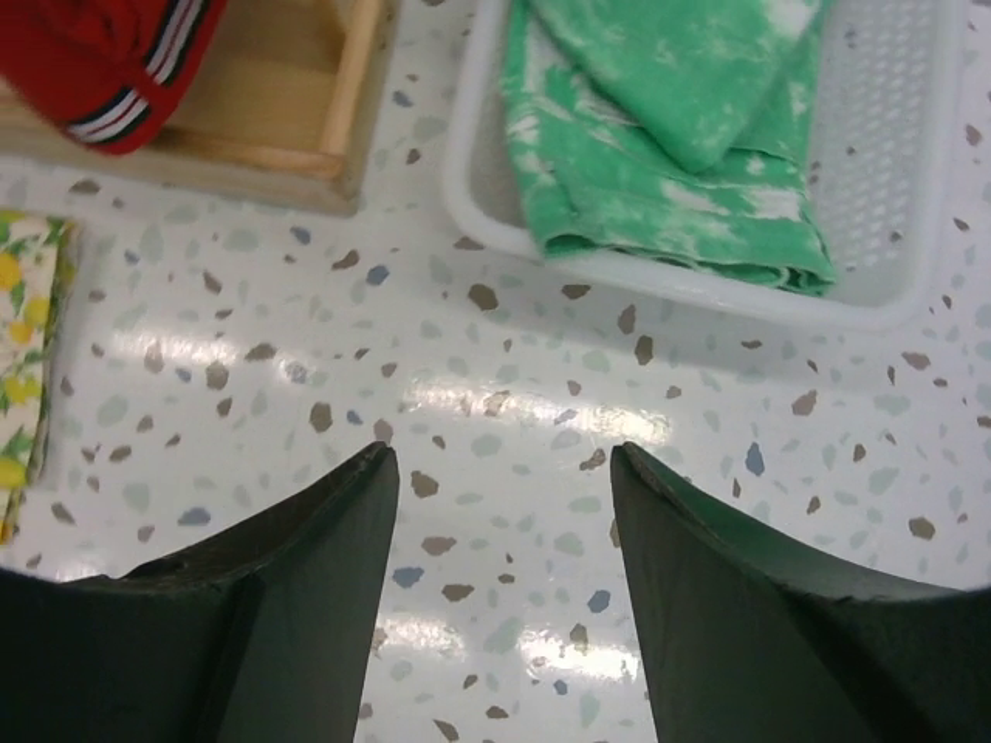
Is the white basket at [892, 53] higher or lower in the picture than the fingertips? higher
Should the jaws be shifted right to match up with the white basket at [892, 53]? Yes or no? yes
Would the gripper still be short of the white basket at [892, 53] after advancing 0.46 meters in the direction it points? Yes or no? no
